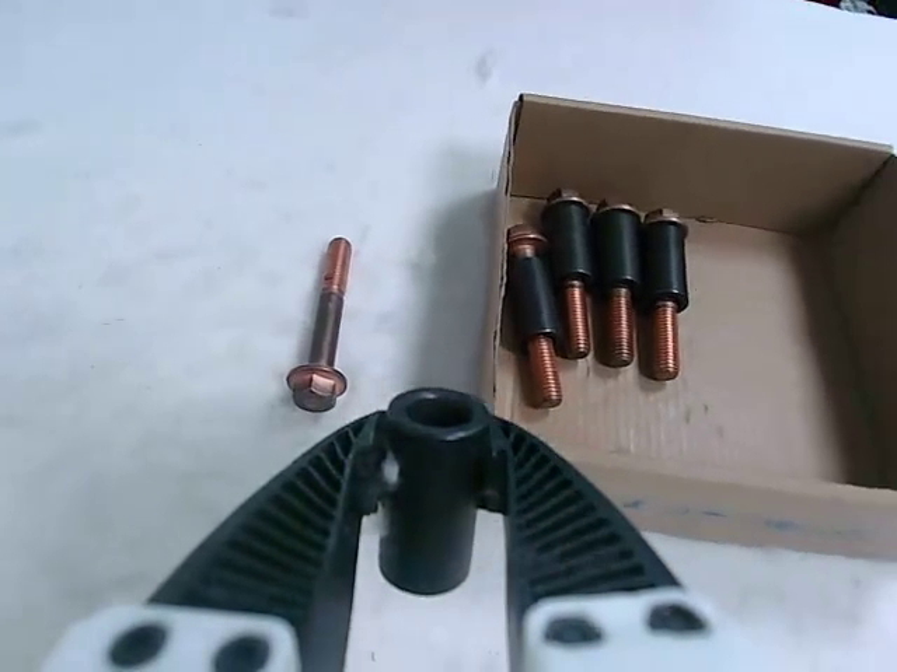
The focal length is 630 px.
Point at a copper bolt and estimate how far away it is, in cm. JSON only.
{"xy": [524, 244], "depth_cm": 24.7}
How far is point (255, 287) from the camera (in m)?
0.246
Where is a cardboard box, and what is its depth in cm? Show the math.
Pixel: (767, 447)
Opposite edges: (680, 534), (723, 121)
Apparent size = sqrt((723 - 680)^2 + (534 - 121)^2) = 415 px
Real size: about 15.3 cm
Distance from the camera = focal length * real size / apparent size = 630 * 15.3 / 415 = 23.2 cm
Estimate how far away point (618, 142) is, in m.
0.250
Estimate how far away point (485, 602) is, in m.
0.192
